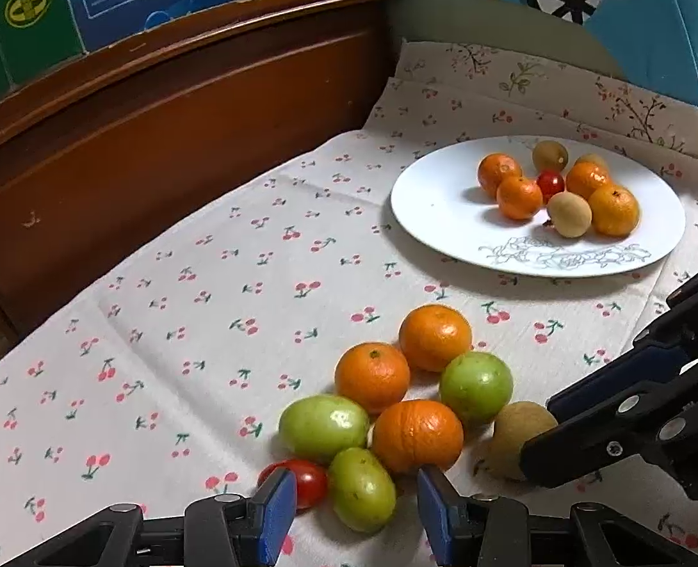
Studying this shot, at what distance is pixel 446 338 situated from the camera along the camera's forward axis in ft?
0.656

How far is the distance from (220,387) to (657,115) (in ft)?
1.158

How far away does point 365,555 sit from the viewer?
0.479 ft

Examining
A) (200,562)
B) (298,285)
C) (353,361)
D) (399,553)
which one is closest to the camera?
(200,562)

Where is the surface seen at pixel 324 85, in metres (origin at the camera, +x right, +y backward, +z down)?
(-0.024, -0.437, -0.194)

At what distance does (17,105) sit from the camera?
0.861 feet

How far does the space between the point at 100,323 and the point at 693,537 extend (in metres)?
0.341

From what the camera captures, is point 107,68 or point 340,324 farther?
point 107,68

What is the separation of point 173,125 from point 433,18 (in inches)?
10.46

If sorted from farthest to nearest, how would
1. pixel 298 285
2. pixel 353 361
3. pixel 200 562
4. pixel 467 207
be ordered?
pixel 467 207, pixel 298 285, pixel 353 361, pixel 200 562

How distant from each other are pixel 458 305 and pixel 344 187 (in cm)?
16.8

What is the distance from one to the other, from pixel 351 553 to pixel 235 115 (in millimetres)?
362

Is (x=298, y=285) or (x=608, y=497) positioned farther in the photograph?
(x=298, y=285)

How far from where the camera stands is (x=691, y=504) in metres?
0.131

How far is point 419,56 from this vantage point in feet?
1.456

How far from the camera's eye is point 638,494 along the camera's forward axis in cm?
14.1

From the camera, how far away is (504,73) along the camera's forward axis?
383mm

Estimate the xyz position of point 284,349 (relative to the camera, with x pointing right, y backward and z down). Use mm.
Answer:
(-33, -240, 33)

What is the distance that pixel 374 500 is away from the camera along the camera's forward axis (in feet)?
0.482

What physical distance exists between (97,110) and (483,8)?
0.331 meters

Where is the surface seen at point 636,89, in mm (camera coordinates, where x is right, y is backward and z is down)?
(212, -295, -157)

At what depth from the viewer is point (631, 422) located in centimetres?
10.1

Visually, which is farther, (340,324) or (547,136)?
(547,136)
